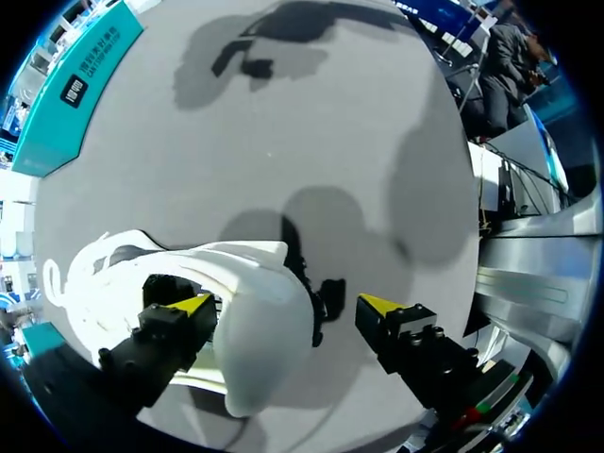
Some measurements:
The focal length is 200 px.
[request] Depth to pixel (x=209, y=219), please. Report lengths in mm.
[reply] 169
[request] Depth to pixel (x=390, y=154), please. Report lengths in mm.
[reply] 174
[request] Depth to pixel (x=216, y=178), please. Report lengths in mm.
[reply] 171
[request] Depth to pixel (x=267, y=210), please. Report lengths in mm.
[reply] 170
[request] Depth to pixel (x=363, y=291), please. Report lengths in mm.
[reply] 168
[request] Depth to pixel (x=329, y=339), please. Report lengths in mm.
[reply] 166
